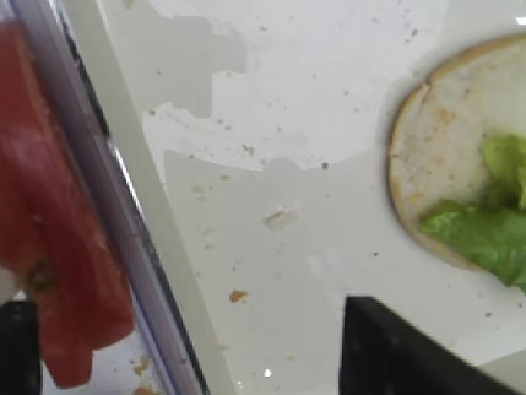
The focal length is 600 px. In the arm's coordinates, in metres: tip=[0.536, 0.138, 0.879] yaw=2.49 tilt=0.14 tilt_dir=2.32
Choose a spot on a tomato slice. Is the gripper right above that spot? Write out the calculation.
Tomato slice: at (95, 287)
Where the gripper would land: (149, 178)
Offset right in the picture ~ -0.020 m
Offset up in the picture ~ -0.005 m
Picture right, in the arm's axes = (cos(yaw), sin(yaw)) = (cos(2.49), sin(2.49)) = (-0.795, 0.606)
Picture up, in the arm's axes = (-sin(yaw), cos(yaw)) = (-0.606, -0.795)
Move = offset right * picture right + offset up * picture up = -0.020 * (-0.795, 0.606) + (-0.005) * (-0.606, -0.795) = (0.019, -0.008) m
Target = tip + move = (0.536, 0.138) + (0.019, -0.008) = (0.555, 0.130) m
Length of the move = sqrt(0.019**2 + (-0.008)**2) = 0.021 m
Lined up (within 0.02 m)? 0.021 >= 0.02, so no
